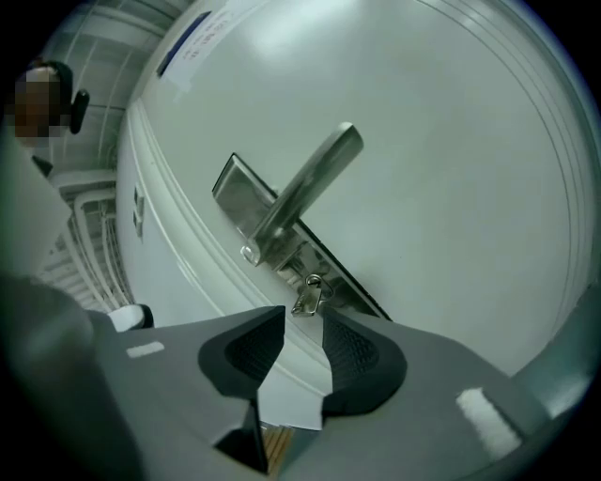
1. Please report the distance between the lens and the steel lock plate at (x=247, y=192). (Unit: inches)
It's roughly 6.4 inches from the lens.
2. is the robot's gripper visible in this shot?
Yes, its two dark jaws show at the bottom of the frame.
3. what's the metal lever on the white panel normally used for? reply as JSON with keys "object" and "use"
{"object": "lever handle", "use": "unlatching and opening a door"}
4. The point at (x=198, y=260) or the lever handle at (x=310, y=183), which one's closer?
It looks like the lever handle at (x=310, y=183) is nearer.
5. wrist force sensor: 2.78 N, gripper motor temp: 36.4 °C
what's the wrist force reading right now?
2.78 N
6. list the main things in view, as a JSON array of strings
["white door", "lever handle", "metal lock plate", "key", "gripper jaws", "person"]
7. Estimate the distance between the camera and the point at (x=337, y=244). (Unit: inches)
That's 6.0 inches.
